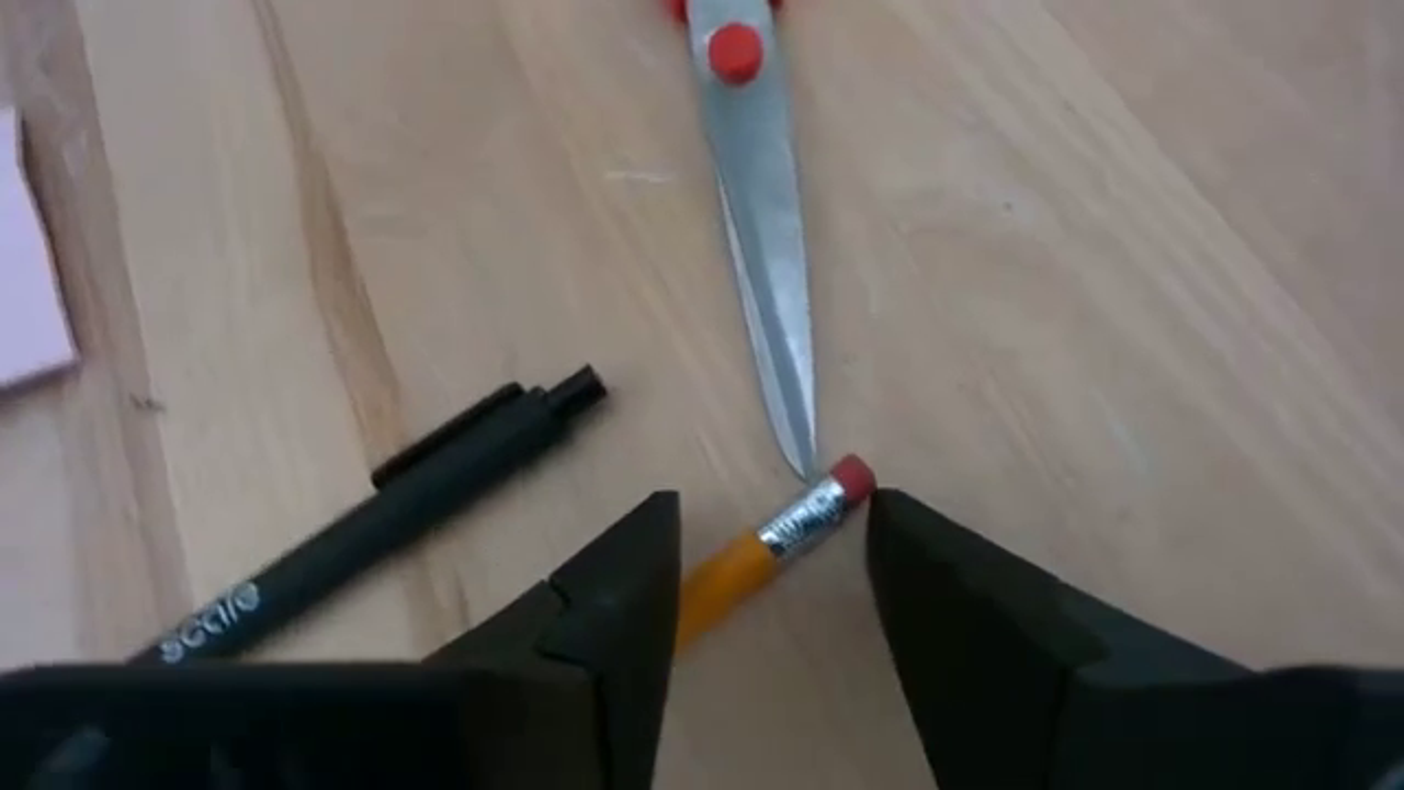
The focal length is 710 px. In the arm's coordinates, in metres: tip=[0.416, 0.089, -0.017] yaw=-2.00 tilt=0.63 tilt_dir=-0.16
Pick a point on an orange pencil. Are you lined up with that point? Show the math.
Orange pencil: pixel (742, 565)
Where the gripper would land if lowered vertically: (773, 519)
Offset right in the image ~ -0.003 m
Offset up in the image ~ -0.007 m
Image right, in the arm's axes = (cos(yaw), sin(yaw)) = (cos(-2.00), sin(-2.00)) = (-0.416, -0.909)
Image up, in the arm's axes = (-sin(yaw), cos(yaw)) = (0.909, -0.416)
Move = offset right * image right + offset up * image up = -0.003 * (-0.416, -0.909) + (-0.007) * (0.909, -0.416) = (-0.005, 0.006) m
New position = tip + move = (0.416, 0.089) + (-0.005, 0.006) = (0.411, 0.095) m
Length of the move = sqrt((-0.005)**2 + 0.006**2) = 0.008 m
Lined up (within 0.02 m)? 0.008 < 0.02, so yes
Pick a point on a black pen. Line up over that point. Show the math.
Black pen: pixel (352, 558)
Where the gripper would land if lowered vertically: (773, 519)
Offset right in the image ~ -0.061 m
Offset up in the image ~ -0.006 m
Image right, in the arm's axes = (cos(yaw), sin(yaw)) = (cos(-2.00), sin(-2.00)) = (-0.416, -0.909)
Image up, in the arm's axes = (-sin(yaw), cos(yaw)) = (0.909, -0.416)
Move = offset right * image right + offset up * image up = -0.061 * (-0.416, -0.909) + (-0.006) * (0.909, -0.416) = (0.020, 0.058) m
New position = tip + move = (0.416, 0.089) + (0.020, 0.058) = (0.436, 0.147) m
Length of the move = sqrt(0.020**2 + 0.058**2) = 0.061 m
Lined up already (within 0.02 m)? 0.061 >= 0.02, so no
